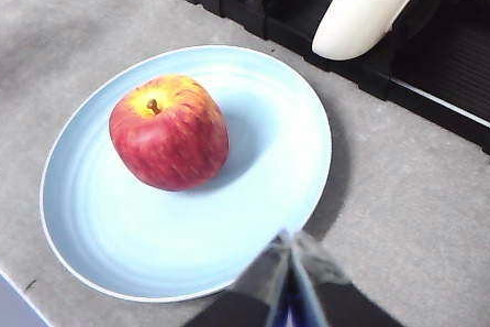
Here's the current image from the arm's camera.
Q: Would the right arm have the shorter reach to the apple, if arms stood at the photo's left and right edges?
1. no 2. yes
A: 1
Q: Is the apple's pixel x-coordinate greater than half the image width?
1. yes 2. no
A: 2
